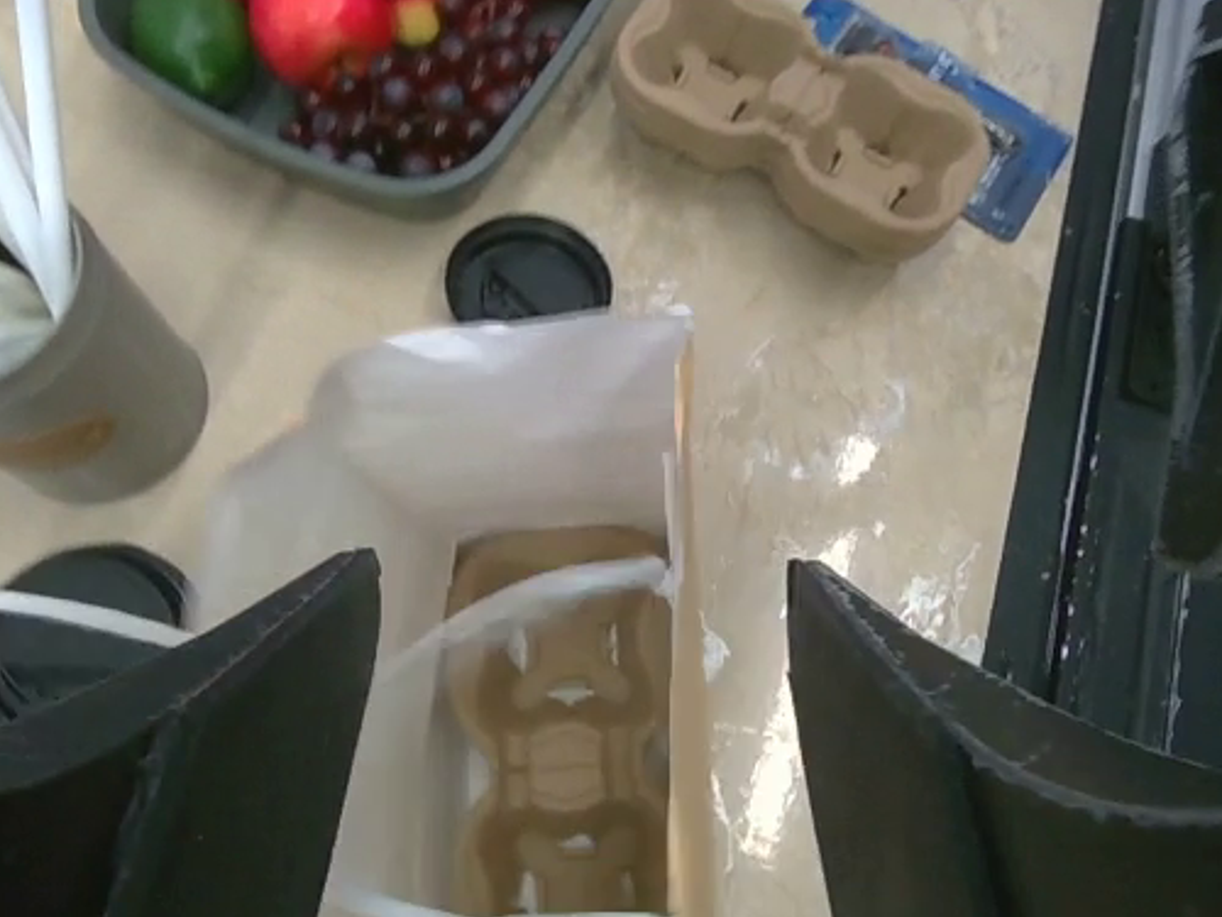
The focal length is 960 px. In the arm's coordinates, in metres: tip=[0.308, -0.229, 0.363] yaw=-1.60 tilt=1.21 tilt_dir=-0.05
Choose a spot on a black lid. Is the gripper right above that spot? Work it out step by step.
Black lid: at (521, 267)
Where the gripper would land: (562, 714)
Offset right in the image ≈ -0.028 m
Offset up in the image ≈ 0.244 m
Image right, in the arm's axes = (cos(yaw), sin(yaw)) = (cos(-1.60), sin(-1.60)) = (-0.029, -1.000)
Image up, in the arm's axes = (-sin(yaw), cos(yaw)) = (1.000, -0.029)
Move = offset right * image right + offset up * image up = -0.028 * (-0.029, -1.000) + 0.244 * (1.000, -0.029) = (0.245, 0.021) m
Goal = tip + move = (0.308, -0.229) + (0.245, 0.021) = (0.553, -0.208) m
Length of the move = sqrt(0.245^2 + 0.021^2) = 0.246 m
Lined up (within 0.02 m)? 0.246 >= 0.02, so no
